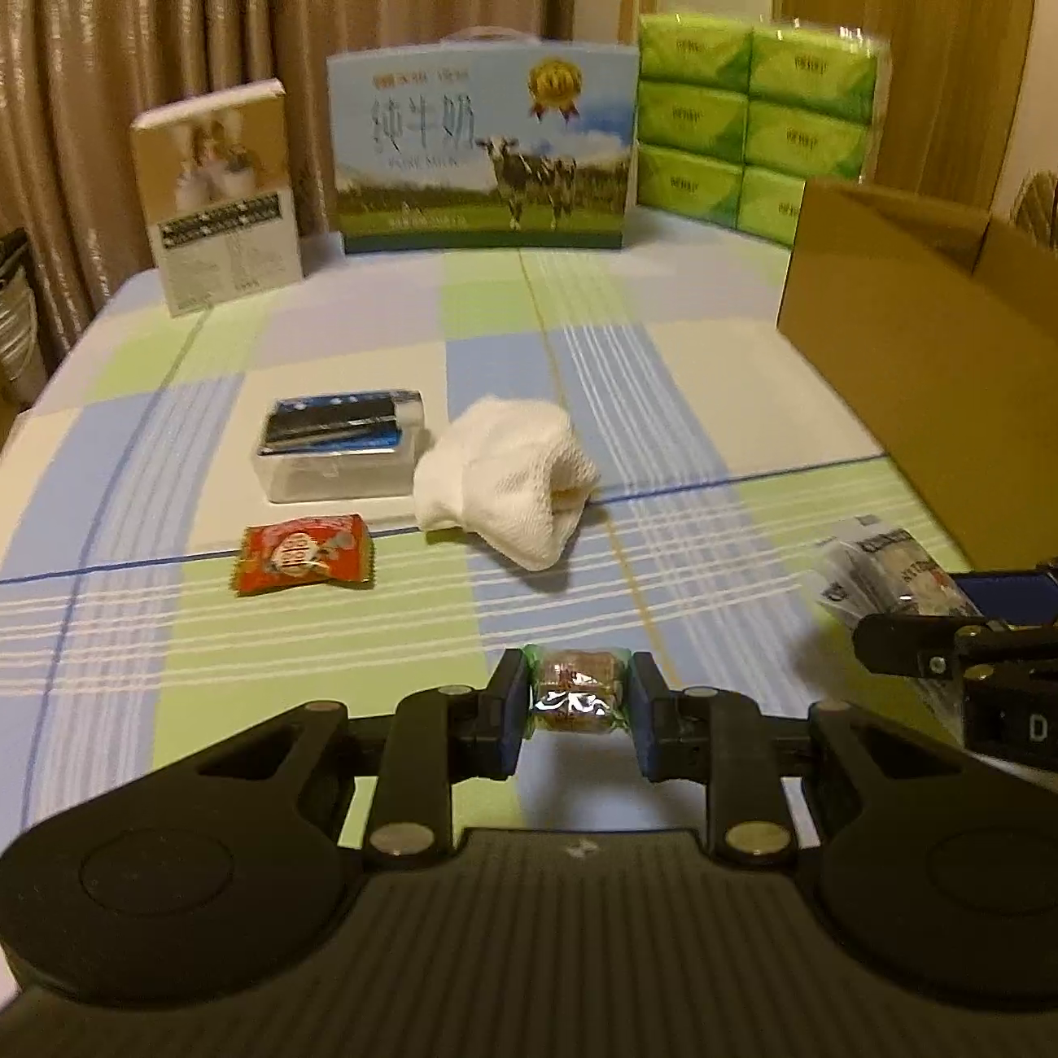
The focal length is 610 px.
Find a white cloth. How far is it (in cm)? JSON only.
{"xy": [509, 472], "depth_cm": 24.8}
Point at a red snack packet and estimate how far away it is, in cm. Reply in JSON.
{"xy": [305, 548], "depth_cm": 25.3}
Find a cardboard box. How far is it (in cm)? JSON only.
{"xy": [1047, 424], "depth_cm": 21.5}
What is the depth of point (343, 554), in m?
0.26
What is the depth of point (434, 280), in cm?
47.3
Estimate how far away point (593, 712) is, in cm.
13.1
